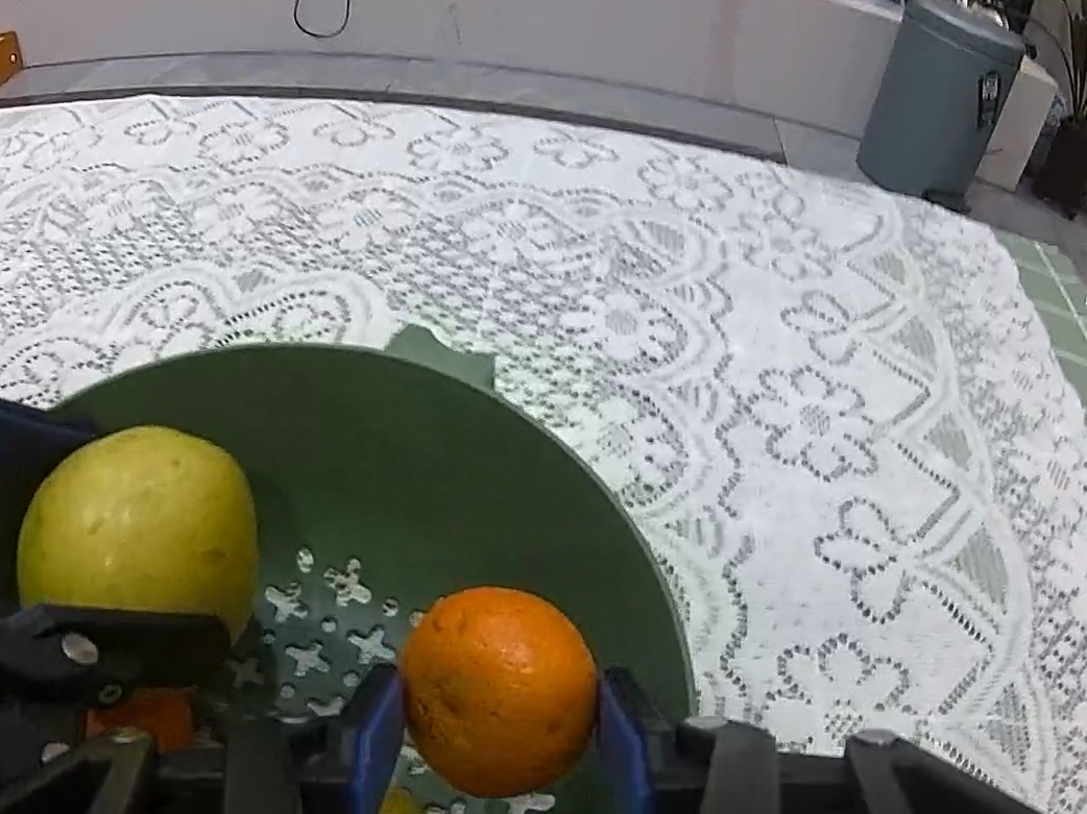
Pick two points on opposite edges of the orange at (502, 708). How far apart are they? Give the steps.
Physical span ~ 4.2 cm
Endpoints: (484, 587), (516, 794)
Apparent span = sqrt((516 - 484)**2 + (794 - 587)**2) = 209 px
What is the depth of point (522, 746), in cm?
14.2
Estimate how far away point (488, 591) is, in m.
0.158
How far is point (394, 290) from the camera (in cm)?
35.3
